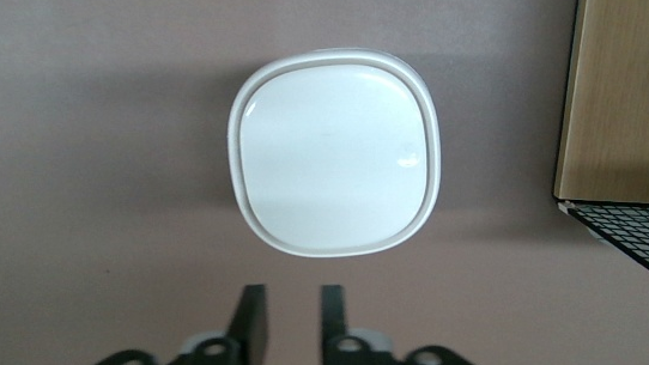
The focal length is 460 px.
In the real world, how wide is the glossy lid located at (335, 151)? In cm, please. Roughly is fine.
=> 13 cm
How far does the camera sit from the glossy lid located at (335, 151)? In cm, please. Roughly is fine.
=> 28 cm
